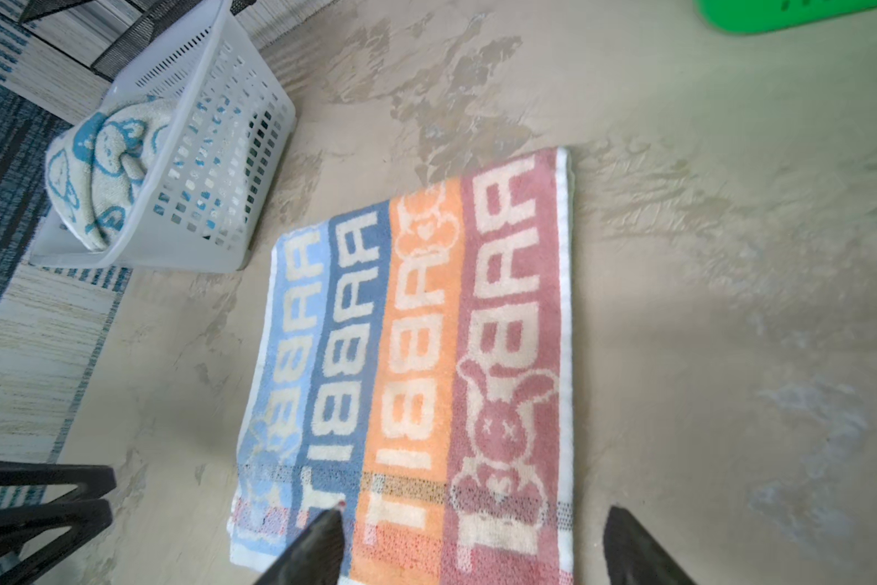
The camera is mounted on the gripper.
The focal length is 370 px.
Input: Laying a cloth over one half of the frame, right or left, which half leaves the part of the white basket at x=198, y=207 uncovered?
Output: Right.
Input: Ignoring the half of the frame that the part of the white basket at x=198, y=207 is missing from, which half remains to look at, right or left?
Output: Left.
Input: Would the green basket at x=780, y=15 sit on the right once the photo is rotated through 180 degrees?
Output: No.
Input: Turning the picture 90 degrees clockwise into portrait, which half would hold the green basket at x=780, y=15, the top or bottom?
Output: Bottom.
